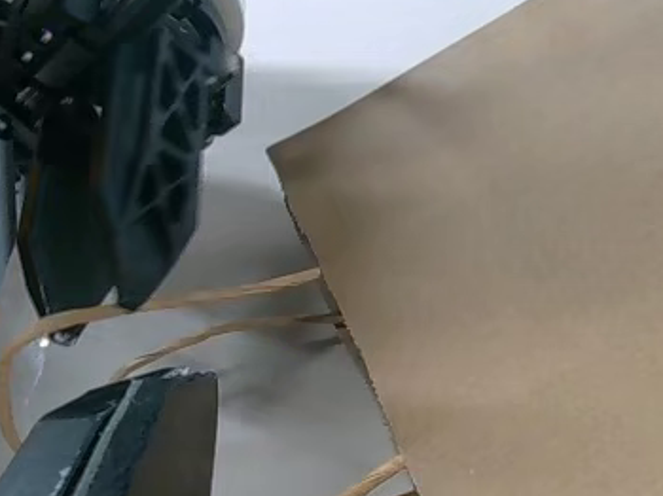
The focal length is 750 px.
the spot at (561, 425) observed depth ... 14.7 centimeters.
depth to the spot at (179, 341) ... 25.1 centimeters.
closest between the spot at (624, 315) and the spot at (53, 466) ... The spot at (53, 466).
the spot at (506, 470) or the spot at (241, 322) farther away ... The spot at (241, 322).
